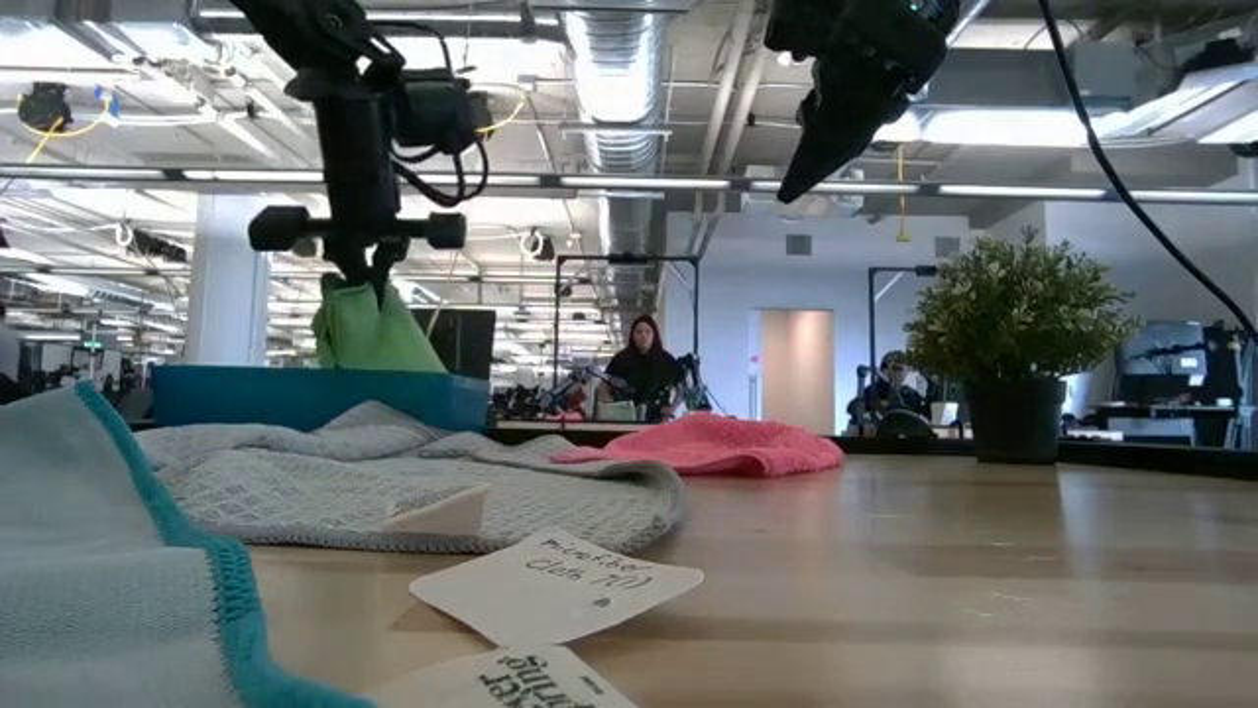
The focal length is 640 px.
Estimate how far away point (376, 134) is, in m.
0.546
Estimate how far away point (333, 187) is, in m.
0.558
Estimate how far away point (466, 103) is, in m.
0.591
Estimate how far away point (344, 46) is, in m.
0.529
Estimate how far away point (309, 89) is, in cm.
50.5
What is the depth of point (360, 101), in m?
0.526
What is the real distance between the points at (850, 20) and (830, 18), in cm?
7.6
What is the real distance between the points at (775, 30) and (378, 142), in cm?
33.6
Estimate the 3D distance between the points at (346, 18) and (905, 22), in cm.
42.4
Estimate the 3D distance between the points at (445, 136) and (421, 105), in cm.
3.7
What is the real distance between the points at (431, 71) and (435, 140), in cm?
6.4
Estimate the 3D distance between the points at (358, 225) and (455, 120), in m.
0.129
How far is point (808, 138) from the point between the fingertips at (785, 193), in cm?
4.6
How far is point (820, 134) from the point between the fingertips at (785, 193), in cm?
5.0
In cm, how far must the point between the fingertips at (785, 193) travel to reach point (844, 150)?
5.2
